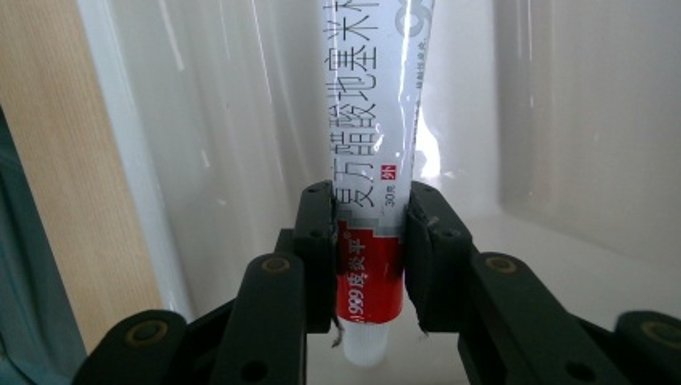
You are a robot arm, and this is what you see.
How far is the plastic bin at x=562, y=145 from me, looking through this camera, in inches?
8.2 in

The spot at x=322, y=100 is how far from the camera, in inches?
7.8 in

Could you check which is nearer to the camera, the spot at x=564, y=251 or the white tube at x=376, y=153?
the white tube at x=376, y=153

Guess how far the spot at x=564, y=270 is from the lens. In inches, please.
9.0 in

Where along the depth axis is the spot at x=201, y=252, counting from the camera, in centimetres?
21.9 cm

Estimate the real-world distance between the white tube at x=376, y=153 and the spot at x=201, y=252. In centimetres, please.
17.1 cm

